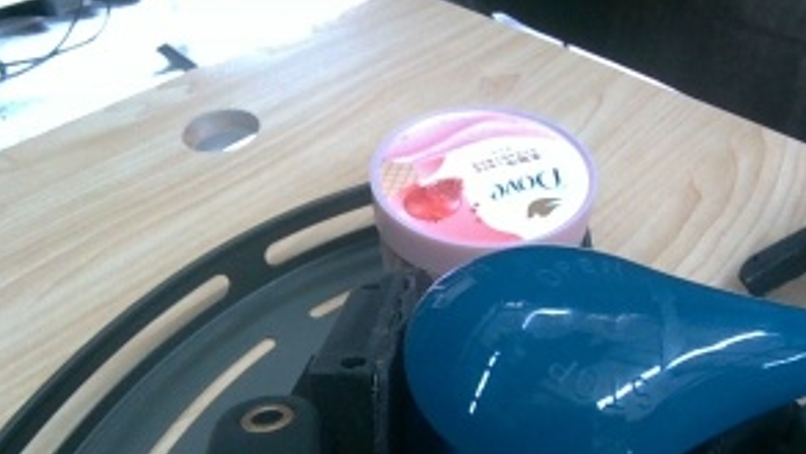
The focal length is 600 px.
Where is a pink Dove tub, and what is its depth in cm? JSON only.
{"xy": [480, 185], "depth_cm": 24.7}
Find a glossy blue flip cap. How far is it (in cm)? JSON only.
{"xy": [603, 364], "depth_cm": 7.5}
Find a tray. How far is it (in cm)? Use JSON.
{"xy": [147, 370], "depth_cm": 26.4}
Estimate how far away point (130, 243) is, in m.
0.325
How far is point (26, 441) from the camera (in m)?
0.215
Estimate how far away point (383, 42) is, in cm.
47.8
